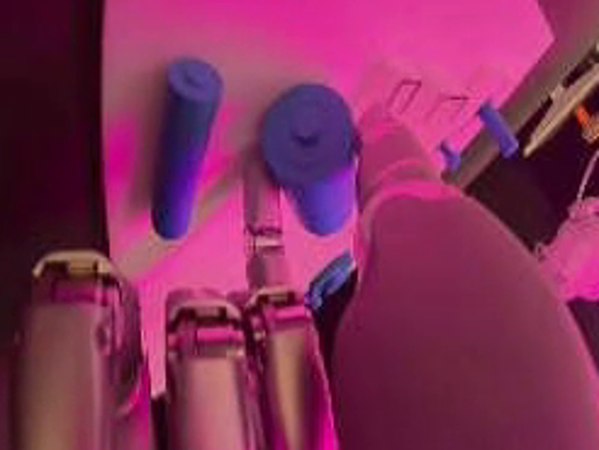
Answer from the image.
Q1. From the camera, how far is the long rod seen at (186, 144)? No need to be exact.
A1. About 8 centimetres.

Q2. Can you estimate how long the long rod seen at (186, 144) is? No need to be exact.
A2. Estimated 5 centimetres.

